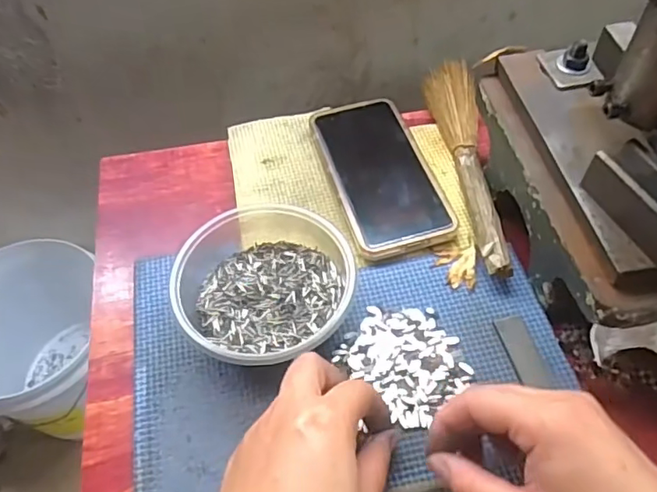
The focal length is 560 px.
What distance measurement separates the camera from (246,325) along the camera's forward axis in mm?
354

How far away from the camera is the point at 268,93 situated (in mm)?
690

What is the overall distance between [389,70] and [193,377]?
17.44 inches

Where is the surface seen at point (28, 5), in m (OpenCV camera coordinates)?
(-0.311, -0.249, 0.579)

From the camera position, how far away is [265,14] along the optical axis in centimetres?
59.0

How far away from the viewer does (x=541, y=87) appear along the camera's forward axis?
15.61 inches

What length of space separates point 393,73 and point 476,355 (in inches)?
15.93

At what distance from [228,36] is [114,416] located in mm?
429

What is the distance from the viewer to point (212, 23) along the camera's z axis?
0.604 m

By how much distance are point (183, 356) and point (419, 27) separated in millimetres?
443

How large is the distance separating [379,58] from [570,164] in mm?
346

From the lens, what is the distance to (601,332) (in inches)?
13.81

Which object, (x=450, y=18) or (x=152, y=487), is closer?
(x=152, y=487)

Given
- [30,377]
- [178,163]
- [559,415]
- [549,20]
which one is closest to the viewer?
[559,415]

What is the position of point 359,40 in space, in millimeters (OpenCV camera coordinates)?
(35, -228, 622)

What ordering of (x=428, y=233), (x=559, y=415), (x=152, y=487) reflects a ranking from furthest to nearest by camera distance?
(x=428, y=233)
(x=152, y=487)
(x=559, y=415)

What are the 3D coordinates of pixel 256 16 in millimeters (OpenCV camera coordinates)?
(-77, -244, 595)

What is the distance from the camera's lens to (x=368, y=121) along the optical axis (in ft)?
1.567

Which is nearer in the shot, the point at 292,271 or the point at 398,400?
the point at 398,400

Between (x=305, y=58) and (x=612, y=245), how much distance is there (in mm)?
434

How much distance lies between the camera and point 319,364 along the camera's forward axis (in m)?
0.312

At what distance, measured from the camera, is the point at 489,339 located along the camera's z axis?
0.368 meters

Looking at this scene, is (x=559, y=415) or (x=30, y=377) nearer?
(x=559, y=415)
